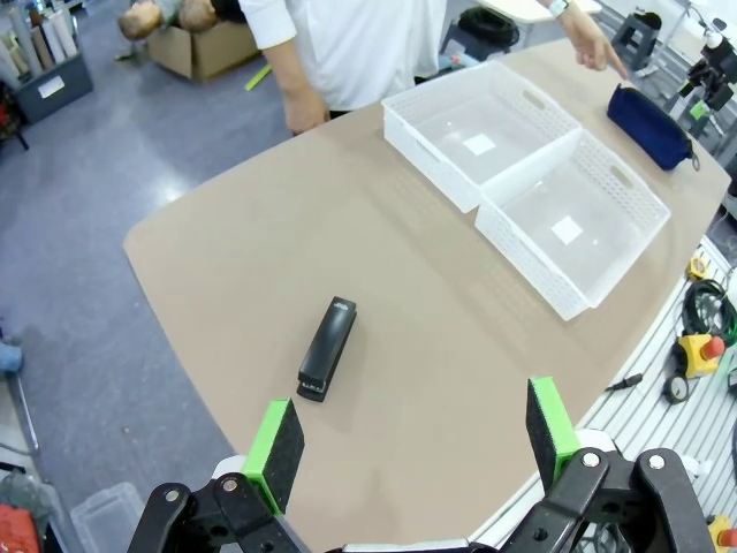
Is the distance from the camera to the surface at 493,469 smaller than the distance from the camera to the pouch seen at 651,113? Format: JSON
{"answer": true}
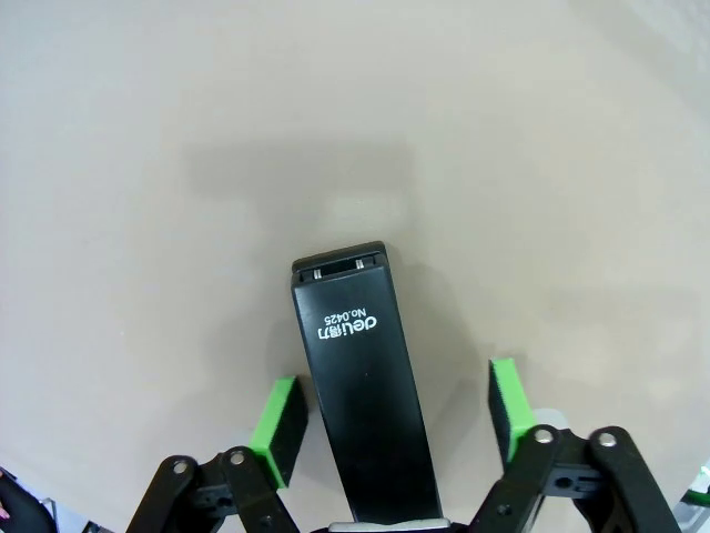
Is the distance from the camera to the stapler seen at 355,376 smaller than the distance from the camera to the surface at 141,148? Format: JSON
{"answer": true}
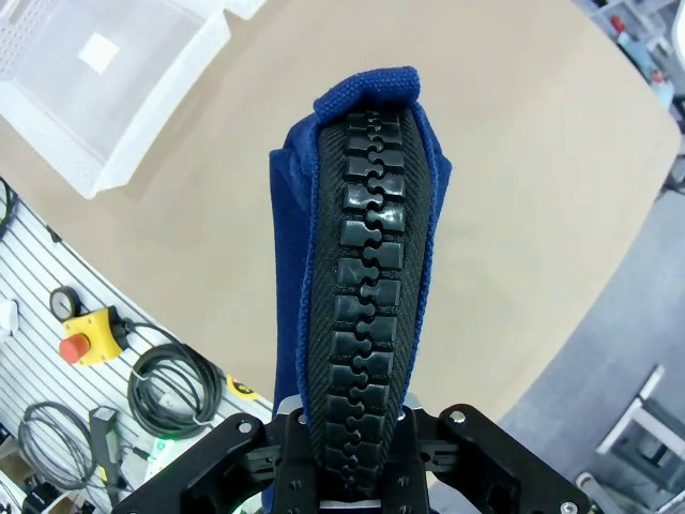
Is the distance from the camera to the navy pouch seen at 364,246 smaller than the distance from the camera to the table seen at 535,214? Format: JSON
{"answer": true}
